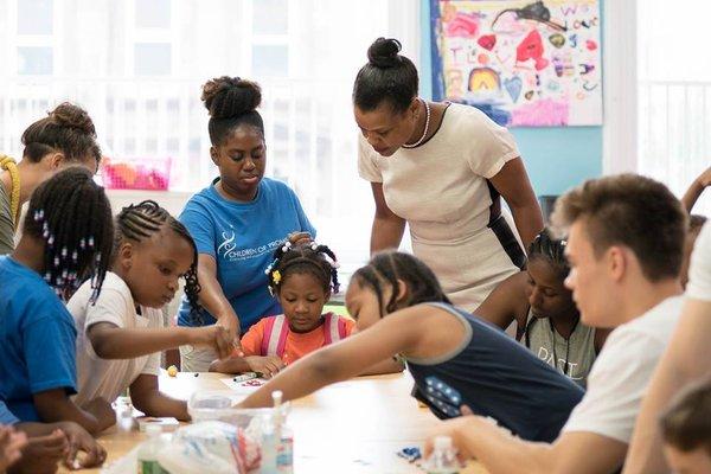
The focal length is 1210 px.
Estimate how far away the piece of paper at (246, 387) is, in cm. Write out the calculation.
Opposite edges: (221, 381), (266, 382)
Real size ≈ 11.9 cm
Size in the image = √((266 − 221)² + (382 − 381)²) = 45 px
Depth = focal length × real size ÷ size in the image = 1210 × 11.9 ÷ 45 = 320.0 cm
